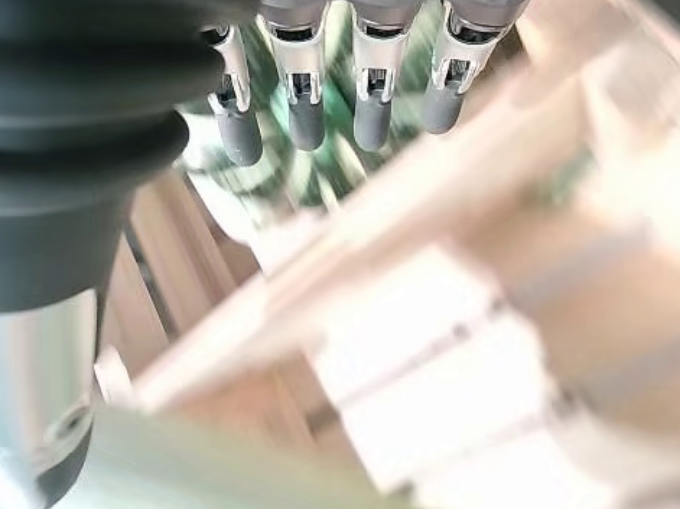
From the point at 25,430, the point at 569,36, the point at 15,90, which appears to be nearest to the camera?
the point at 15,90

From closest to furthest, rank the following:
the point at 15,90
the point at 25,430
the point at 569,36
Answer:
the point at 15,90
the point at 25,430
the point at 569,36

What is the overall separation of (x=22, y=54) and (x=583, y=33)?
0.882 ft

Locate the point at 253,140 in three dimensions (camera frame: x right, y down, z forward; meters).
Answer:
(-0.032, -0.042, 0.170)

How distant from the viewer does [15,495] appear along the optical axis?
0.07 meters

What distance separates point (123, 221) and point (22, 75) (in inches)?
0.98

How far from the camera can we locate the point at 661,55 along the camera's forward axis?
231 millimetres

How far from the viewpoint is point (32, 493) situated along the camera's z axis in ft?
0.24

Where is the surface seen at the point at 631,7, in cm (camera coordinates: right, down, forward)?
(15.1, -12.7, 24.0)

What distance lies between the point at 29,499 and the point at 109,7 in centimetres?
7.5

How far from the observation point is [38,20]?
42 mm

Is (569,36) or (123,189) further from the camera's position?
(569,36)

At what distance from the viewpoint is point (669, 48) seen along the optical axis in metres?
0.23

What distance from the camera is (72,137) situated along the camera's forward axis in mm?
50

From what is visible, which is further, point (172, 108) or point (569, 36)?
point (569, 36)

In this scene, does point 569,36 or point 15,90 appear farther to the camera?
point 569,36

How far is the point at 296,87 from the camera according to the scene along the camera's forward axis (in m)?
0.16

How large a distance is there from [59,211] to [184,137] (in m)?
0.02

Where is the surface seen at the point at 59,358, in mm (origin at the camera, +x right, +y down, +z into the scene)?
(-39, 15, 65)

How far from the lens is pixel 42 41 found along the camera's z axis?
0.143ft

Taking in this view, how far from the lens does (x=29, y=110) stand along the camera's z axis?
0.148 feet

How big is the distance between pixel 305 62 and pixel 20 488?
129 millimetres

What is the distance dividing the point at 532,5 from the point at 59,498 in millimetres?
291
